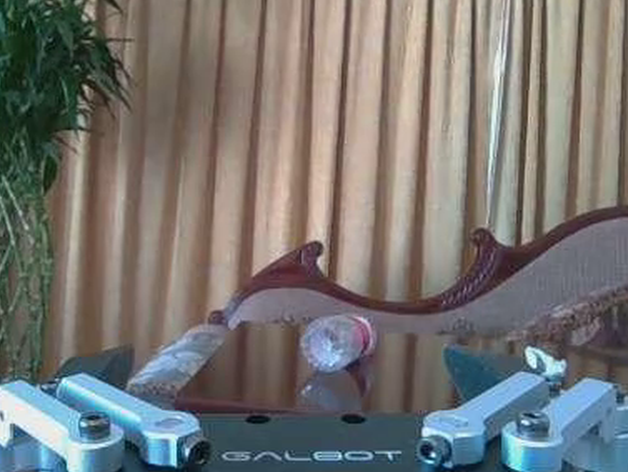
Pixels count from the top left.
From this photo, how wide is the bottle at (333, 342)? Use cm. approximately 6.0 cm
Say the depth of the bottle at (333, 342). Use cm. approximately 74.9 cm
